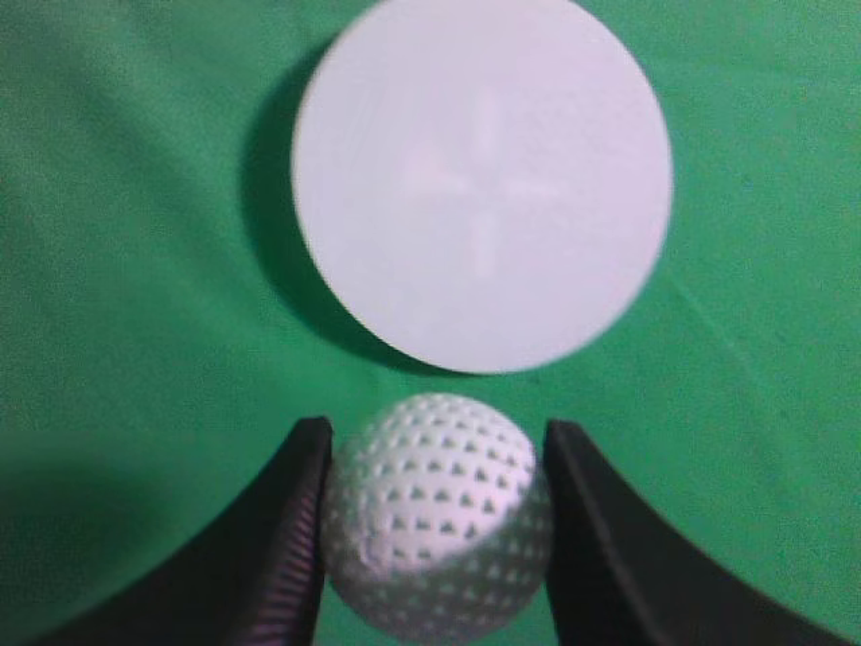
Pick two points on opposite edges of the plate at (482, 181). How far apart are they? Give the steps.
Actual span ≈ 12.3 cm
Edge pixels: (292, 187), (671, 187)
Span in pixels = 671 - 292 = 379 px
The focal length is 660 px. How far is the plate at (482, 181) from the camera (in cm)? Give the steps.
Distance from the camera = focal length * actual span / span in pixels = 660 * 12.3 / 379 = 21.4 cm
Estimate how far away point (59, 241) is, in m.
0.234
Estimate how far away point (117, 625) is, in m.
0.062
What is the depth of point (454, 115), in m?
0.213
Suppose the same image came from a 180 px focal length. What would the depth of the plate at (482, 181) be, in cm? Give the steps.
Distance from the camera = focal length * actual span / span in pixels = 180 * 12.3 / 379 = 5.8 cm
